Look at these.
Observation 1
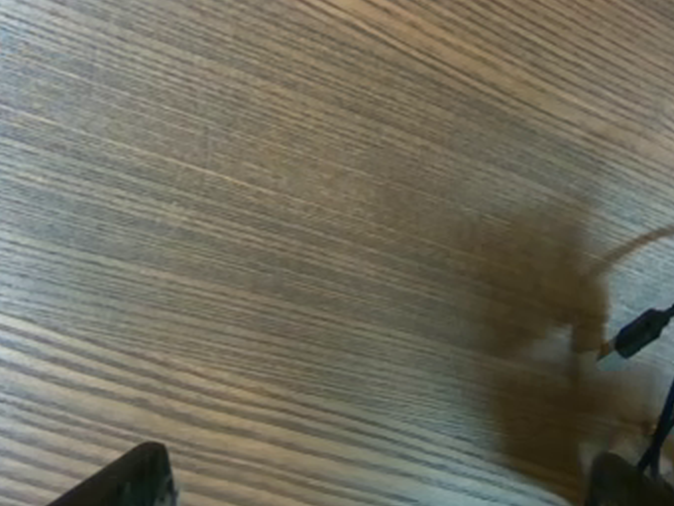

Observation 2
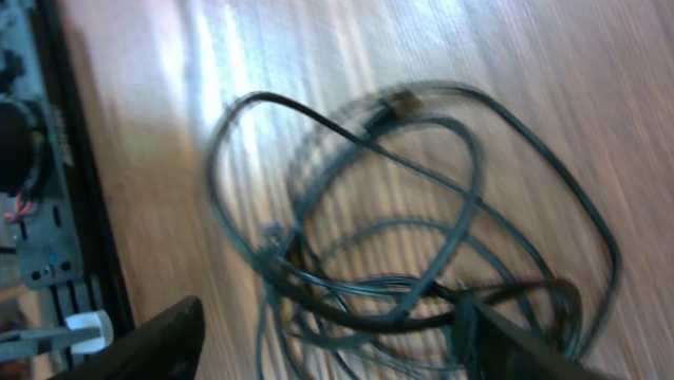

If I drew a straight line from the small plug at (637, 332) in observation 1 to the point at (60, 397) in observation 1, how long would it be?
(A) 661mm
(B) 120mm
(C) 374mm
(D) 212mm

(D) 212mm

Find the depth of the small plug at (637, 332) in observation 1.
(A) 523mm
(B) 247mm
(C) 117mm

(B) 247mm

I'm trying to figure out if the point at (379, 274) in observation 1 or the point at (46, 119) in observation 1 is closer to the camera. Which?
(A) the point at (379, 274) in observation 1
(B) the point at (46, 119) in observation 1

(B) the point at (46, 119) in observation 1

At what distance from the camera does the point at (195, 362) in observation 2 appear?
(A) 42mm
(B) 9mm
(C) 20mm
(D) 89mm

(D) 89mm

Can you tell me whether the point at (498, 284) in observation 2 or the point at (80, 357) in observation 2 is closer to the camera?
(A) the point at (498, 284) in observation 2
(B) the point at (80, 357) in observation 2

(A) the point at (498, 284) in observation 2

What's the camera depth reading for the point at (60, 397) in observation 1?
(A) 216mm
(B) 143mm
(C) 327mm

(A) 216mm

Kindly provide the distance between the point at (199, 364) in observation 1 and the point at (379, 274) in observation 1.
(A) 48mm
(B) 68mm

(B) 68mm

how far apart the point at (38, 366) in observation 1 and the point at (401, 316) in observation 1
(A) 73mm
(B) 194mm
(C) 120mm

(C) 120mm

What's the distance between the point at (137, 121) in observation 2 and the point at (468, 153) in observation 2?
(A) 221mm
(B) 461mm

(A) 221mm

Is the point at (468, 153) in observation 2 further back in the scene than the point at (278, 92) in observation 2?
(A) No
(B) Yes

(A) No

